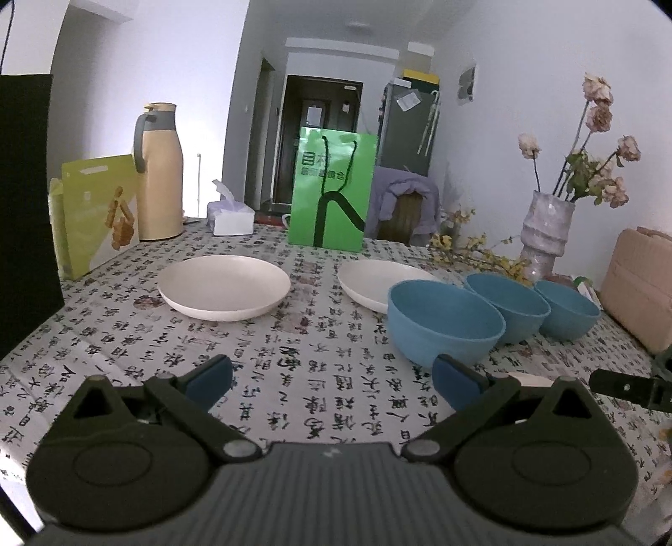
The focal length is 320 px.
1. Which vertical edge of the picture, right or left, is nearest to the tissue box at (229, 216)?
a: left
b: right
a
2. Which side of centre would the tissue box at (229, 216) appear on in a copy of this photo wrongly mirrored left-to-right twice, right or left?
a: left
b: right
a
